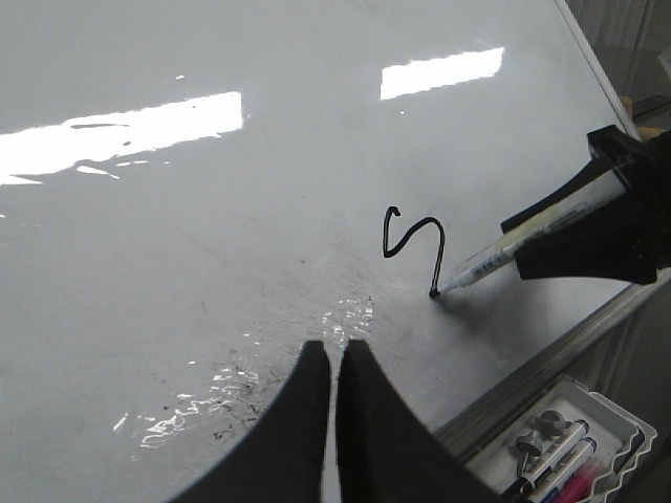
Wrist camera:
Q1. I want the one farther from the camera, point <548, 261> or point <29, 64>. Use a full sentence.
A1. Of point <548, 261> and point <29, 64>, the more remote from the camera is point <548, 261>.

Q2. I want the one farther from the camera, point <553, 179> or point <258, 433>. Use a full sentence.
A2. Of point <553, 179> and point <258, 433>, the more remote from the camera is point <553, 179>.

Q3. I want the one farther from the camera, point <519, 223> or point <48, 468>. Use a full sentence.
A3. Of point <519, 223> and point <48, 468>, the more remote from the camera is point <519, 223>.

Q4. From this vantage point, how far off is point <481, 336>? Use a full sentence.
A4. Relative to the camera, point <481, 336> sits at a depth of 360 millimeters.

Q5. How far is it from point <258, 433> over to point <29, 64>? Use a full sentence.
A5. A straight line from point <258, 433> to point <29, 64> would be 251 millimeters long.

Q6. How far off is point <548, 261> from point <519, 223>? Use a full sentence.
A6. The straight-line distance between point <519, 223> and point <548, 261> is 30 millimeters.

